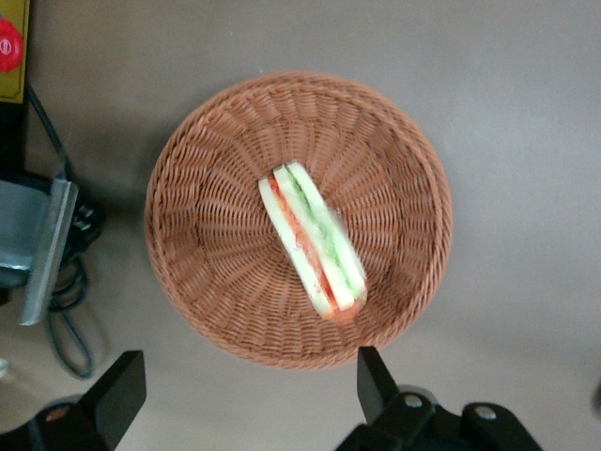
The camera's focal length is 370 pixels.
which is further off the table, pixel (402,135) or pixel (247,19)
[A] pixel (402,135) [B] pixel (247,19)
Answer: A
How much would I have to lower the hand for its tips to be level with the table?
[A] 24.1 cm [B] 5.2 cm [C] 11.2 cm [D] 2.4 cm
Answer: A
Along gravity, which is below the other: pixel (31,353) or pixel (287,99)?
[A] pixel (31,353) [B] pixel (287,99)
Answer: A
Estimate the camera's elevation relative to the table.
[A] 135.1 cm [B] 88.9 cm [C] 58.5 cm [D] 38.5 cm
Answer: D
